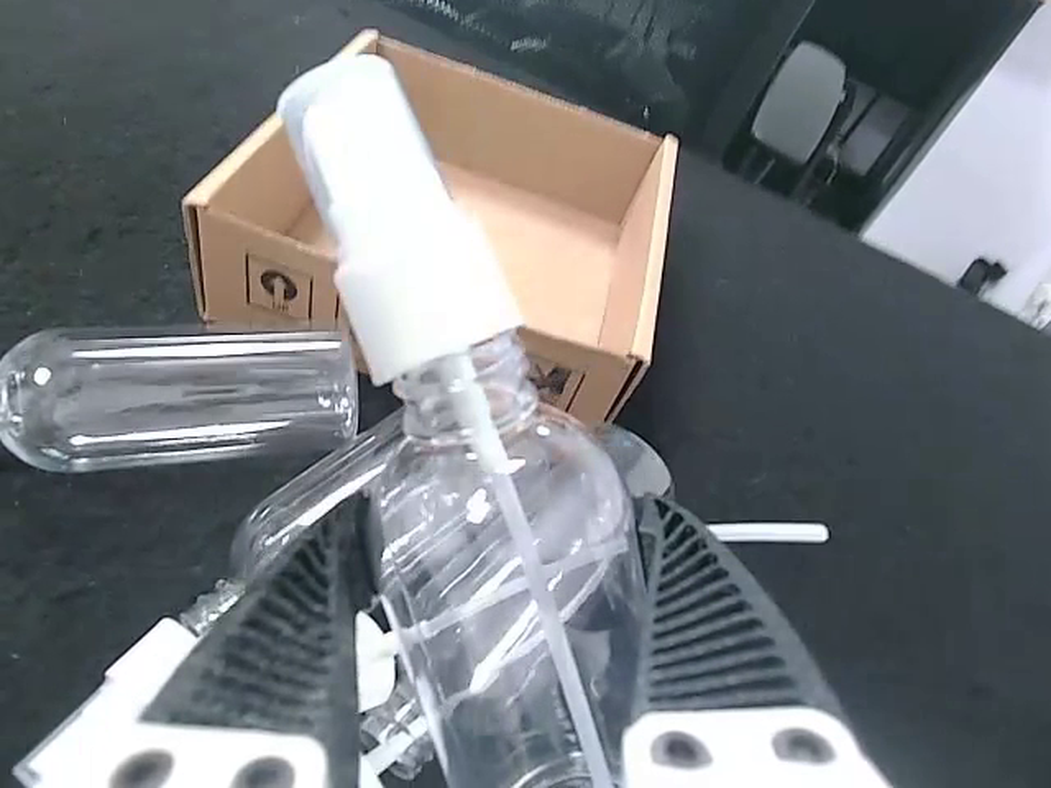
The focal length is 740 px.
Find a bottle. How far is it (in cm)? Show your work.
Position in the image: (92, 398)
Edges: (177, 329), (179, 462)
Apparent size = sqrt((179 - 177)^2 + (462 - 329)^2) = 133 px
Physical size ≈ 3.8 cm
Depth = focal length * physical size / apparent size = 740 * 3.8 / 133 = 21.1 cm
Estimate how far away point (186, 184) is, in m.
0.326
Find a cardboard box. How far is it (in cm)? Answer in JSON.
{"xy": [567, 187], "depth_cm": 37.0}
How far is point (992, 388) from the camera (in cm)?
35.3
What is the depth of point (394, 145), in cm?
11.7
